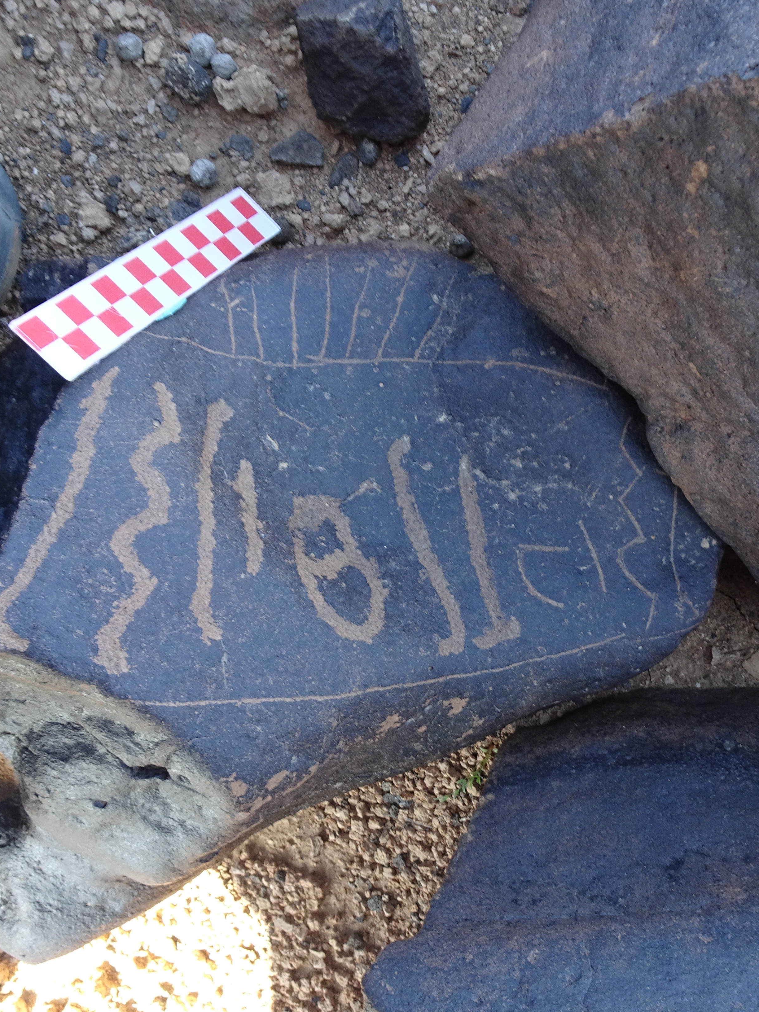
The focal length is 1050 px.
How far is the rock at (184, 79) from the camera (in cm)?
48.6
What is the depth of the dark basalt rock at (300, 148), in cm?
50.1
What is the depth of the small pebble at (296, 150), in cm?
50.1
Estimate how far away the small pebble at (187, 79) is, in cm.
48.6
